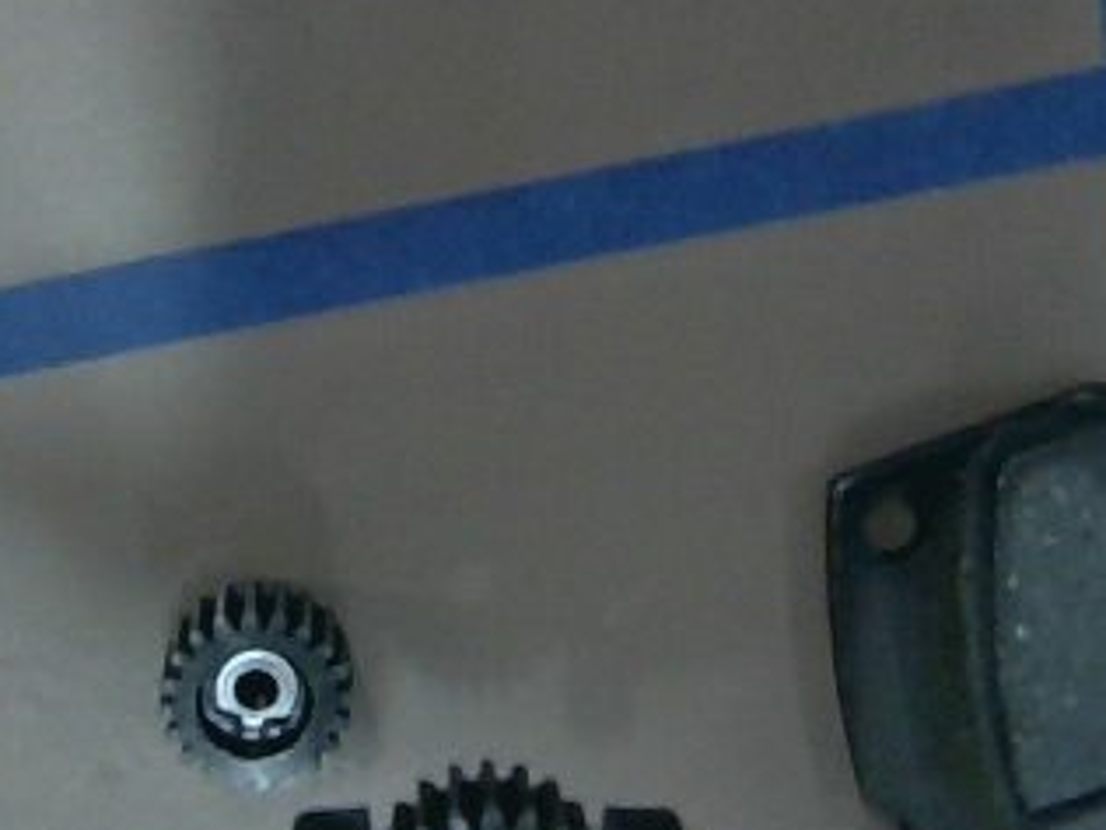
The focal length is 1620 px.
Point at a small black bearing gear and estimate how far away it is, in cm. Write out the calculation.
Location: (260, 656)
Edges: (257, 583), (257, 789)
Size in pixels = 789 - 583 = 206 px
True size: about 2.3 cm
Distance from the camera = focal length * true size / size in pixels = 1620 * 2.3 / 206 = 18.1 cm
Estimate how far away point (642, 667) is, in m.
0.19
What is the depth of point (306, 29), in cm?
17.6
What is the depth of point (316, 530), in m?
0.19
